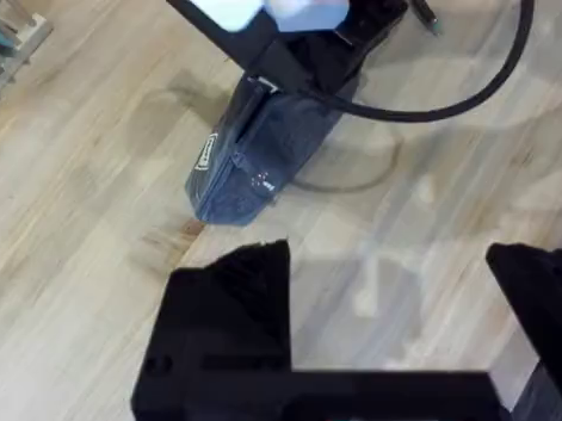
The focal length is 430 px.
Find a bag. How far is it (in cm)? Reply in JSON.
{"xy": [275, 125], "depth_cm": 38.3}
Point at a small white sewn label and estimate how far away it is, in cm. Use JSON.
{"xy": [203, 165], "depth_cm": 40.0}
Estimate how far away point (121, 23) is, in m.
0.480
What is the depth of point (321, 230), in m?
0.453
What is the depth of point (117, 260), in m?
0.435
